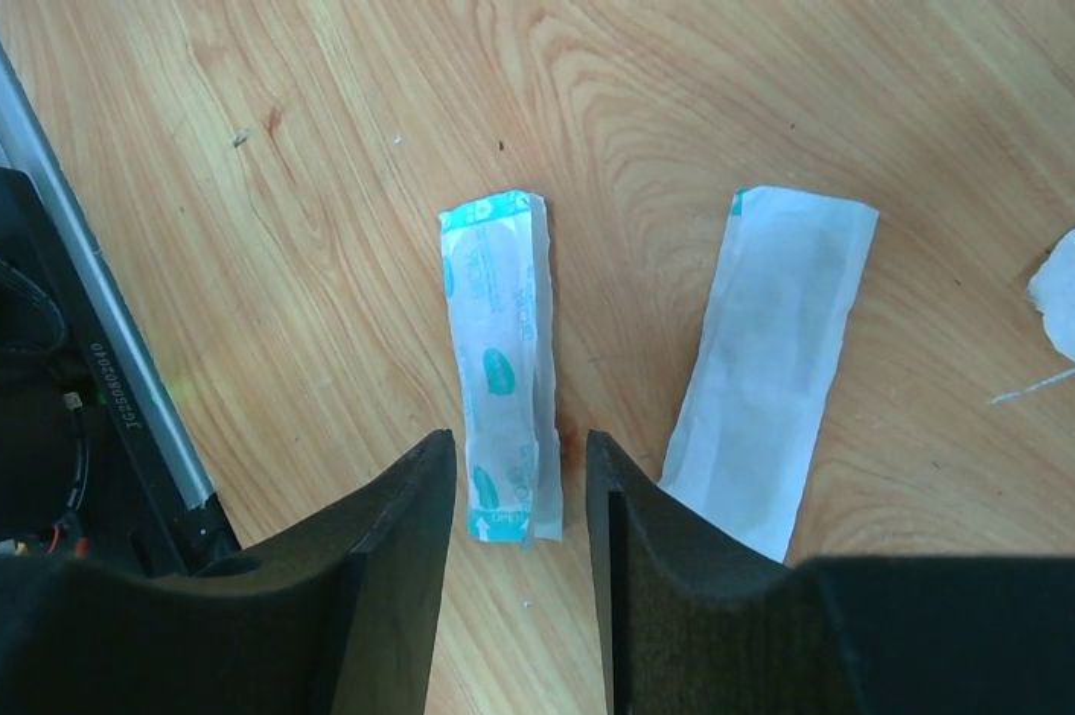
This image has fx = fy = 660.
Input: What is the length of the white packet near column 495, row 242 at its widest or tallest, whichever is longer, in centimeters? Just the number.
Output: 8.8
Input: How far away does the white packet near column 495, row 242 sit from the point where this was shot, in centimeters? Just the number.
Output: 16.3
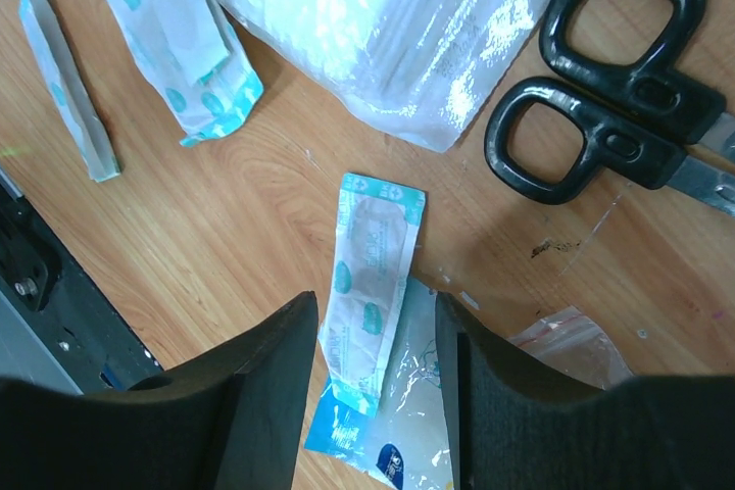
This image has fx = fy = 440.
Input: How far away does the white gauze pack near column 380, row 209 sit from the point where this was shot, in centimeters? Just the number.
Output: 15.5
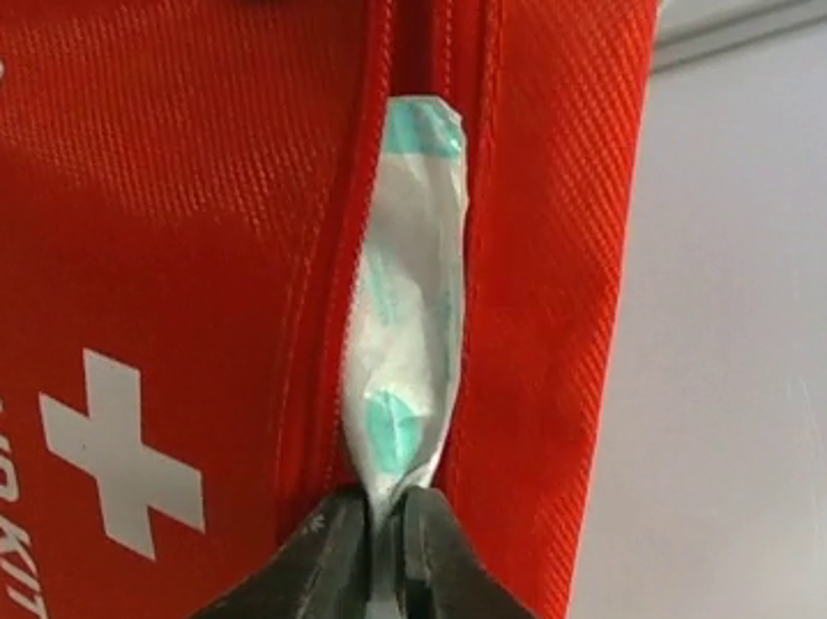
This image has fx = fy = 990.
Input: How far away does the red first-aid pouch near column 118, row 116 sit from the point where this was shot, in centimeters? Just the number.
Output: 14.5
